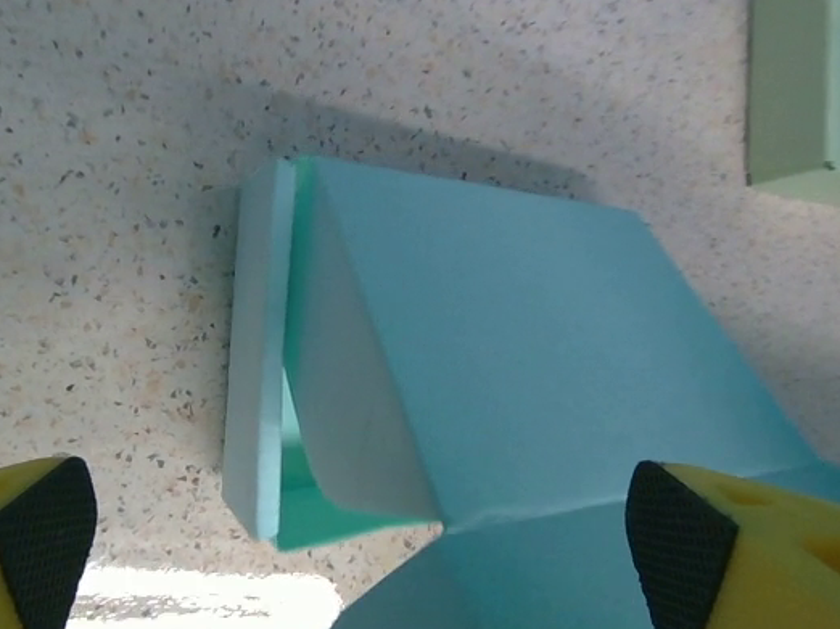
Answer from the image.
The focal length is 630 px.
**Robot self-check: advance 20 in in gripper direction; still short of the pale green box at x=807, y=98?**
No.

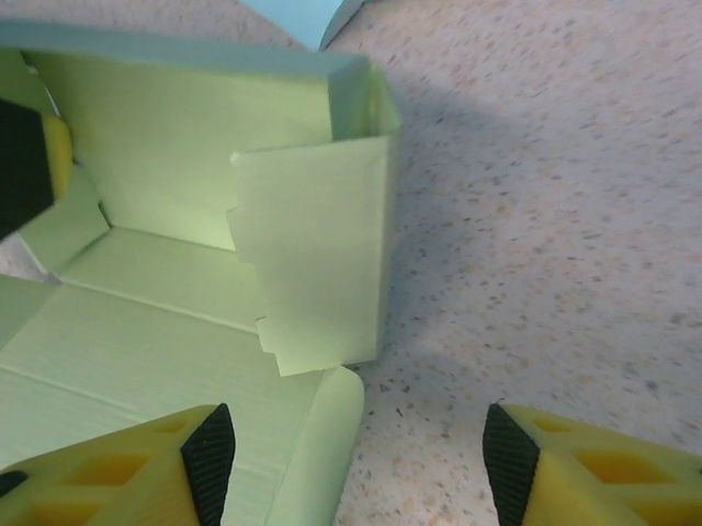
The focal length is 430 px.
**Robot self-check: advance 3 in in gripper direction; still short of the paper box at x=215, y=238?**
Yes.

